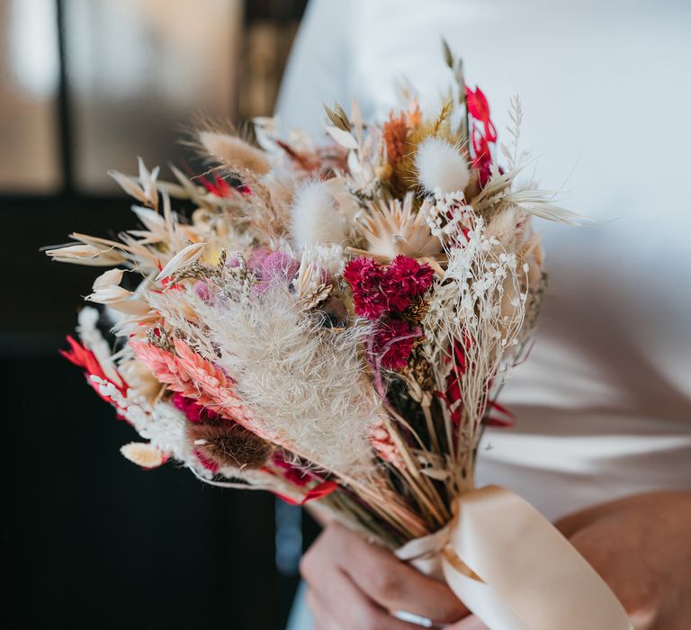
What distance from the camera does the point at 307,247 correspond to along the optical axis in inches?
15.1

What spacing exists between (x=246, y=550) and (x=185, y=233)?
1230 millimetres

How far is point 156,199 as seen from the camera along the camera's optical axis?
447 mm

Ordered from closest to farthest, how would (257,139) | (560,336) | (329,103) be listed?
(257,139) < (560,336) < (329,103)

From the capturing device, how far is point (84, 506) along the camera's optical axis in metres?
1.31

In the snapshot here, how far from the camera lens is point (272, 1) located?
1501mm

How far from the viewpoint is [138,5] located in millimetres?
1371

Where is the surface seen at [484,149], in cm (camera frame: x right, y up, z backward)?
(9, 10, -42)

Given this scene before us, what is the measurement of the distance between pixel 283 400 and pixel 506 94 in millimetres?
423

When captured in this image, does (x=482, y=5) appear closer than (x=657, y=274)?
No

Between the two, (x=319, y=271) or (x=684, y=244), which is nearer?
(x=319, y=271)

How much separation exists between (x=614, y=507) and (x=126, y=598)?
1108 millimetres

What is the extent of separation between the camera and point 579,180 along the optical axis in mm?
603

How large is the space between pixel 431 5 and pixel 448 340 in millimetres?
463

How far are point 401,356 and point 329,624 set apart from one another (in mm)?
313

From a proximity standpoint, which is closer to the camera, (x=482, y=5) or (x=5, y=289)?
(x=482, y=5)

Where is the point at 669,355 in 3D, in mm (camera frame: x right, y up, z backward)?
(280, -35, -586)

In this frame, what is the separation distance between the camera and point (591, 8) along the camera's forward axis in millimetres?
628

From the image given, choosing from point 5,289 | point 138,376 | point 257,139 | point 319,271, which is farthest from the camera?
point 5,289

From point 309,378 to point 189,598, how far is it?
1271 millimetres

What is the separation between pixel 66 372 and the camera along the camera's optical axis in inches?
51.1

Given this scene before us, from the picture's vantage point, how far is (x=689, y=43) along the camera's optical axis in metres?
0.56

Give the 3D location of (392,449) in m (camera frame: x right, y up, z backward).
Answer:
(0.03, -0.09, -0.46)
